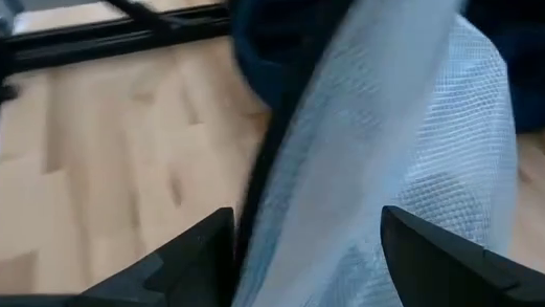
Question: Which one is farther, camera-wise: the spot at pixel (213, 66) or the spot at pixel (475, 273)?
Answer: The spot at pixel (213, 66)

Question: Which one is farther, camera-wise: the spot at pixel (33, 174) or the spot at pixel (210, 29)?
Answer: The spot at pixel (210, 29)

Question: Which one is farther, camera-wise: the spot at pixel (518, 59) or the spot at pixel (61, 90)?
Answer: The spot at pixel (61, 90)

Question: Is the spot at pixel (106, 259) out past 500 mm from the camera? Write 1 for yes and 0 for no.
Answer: 0

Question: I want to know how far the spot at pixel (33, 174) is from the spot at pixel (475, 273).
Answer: 415 mm

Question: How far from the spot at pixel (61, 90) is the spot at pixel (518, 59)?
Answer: 545 mm

